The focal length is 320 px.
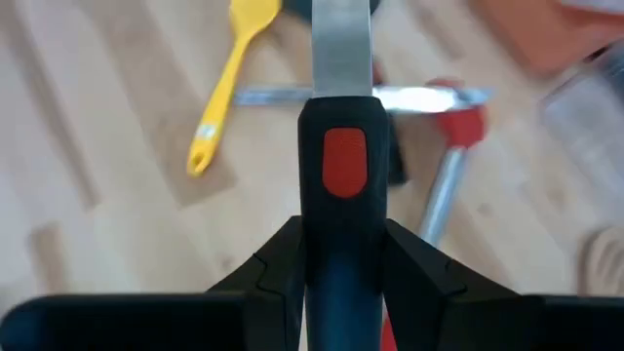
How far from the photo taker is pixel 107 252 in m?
0.208

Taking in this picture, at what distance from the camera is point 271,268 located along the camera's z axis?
68 mm

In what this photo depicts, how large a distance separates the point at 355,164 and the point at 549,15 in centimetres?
47.1

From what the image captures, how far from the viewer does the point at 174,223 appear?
8.82 inches

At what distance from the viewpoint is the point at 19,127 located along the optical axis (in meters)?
0.222

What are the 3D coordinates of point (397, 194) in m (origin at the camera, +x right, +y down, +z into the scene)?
(0.074, 0.015, 0.276)

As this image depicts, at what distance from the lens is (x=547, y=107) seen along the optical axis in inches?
14.37

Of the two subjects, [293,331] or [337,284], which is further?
[337,284]

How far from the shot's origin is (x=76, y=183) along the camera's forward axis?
0.218 metres

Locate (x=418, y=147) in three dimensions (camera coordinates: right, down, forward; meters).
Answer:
(0.101, -0.028, 0.300)

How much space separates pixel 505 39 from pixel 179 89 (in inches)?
14.83

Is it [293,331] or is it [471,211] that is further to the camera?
[471,211]

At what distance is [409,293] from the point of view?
0.242 ft

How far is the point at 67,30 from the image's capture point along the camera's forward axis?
0.839 feet

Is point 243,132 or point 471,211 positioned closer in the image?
point 243,132

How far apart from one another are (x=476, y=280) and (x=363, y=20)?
0.073 m

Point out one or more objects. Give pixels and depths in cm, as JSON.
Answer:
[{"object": "spatula", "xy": [340, 146], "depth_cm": 8.4}]

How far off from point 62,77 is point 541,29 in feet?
1.502
